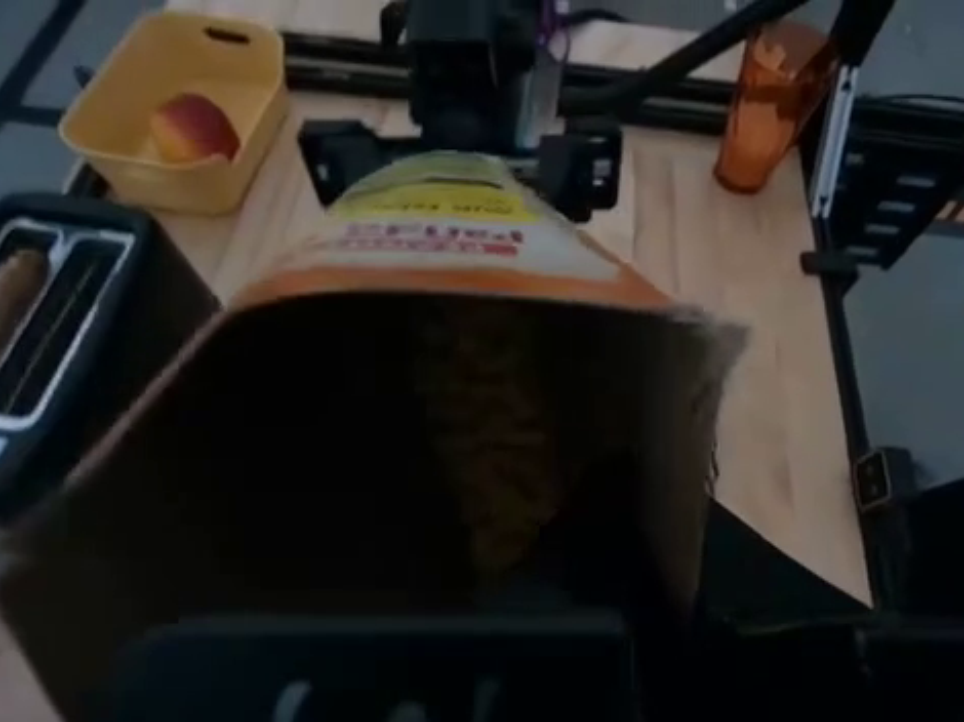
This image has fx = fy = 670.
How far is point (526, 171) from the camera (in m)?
0.371
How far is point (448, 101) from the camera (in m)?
0.375
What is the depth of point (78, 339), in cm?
40.0
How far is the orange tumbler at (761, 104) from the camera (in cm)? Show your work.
Actual size ≈ 7.5 cm
Endpoints: (735, 96), (807, 120)
Size in the image = √((807 - 735)² + (120 - 96)²) = 76 px
Depth = focal length · actual size / size in the image = 670 · 7.5 / 76 = 66.1 cm
